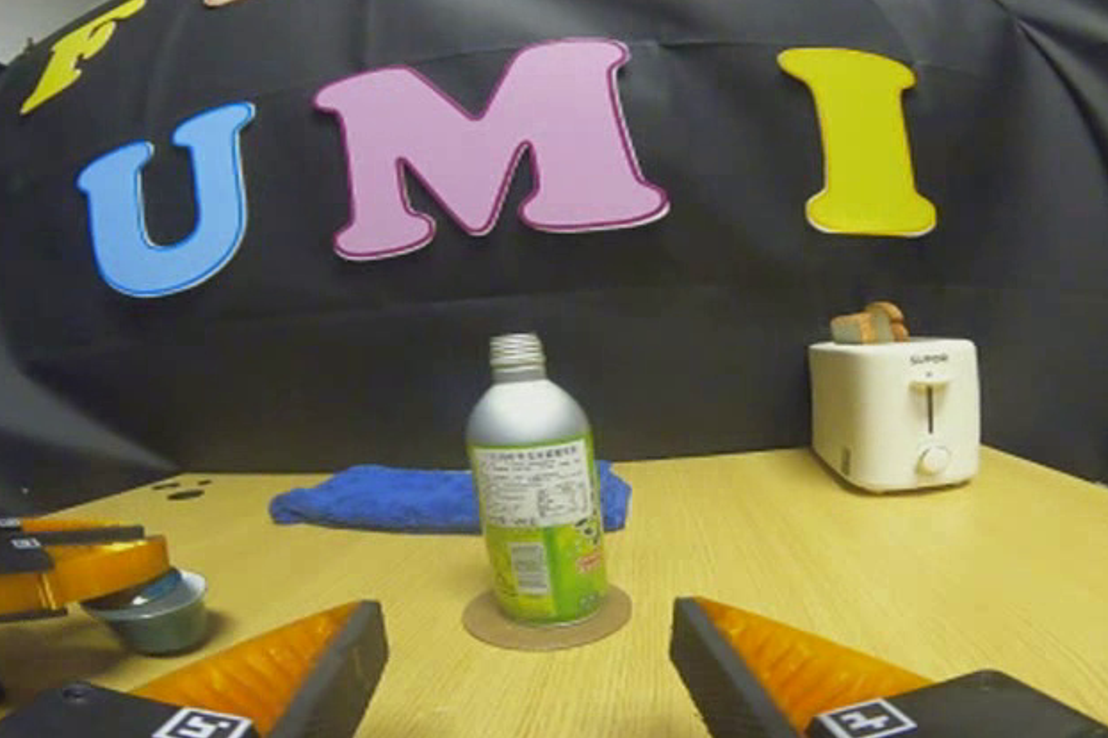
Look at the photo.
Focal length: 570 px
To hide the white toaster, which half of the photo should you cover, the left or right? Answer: right
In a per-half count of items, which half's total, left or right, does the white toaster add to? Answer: right
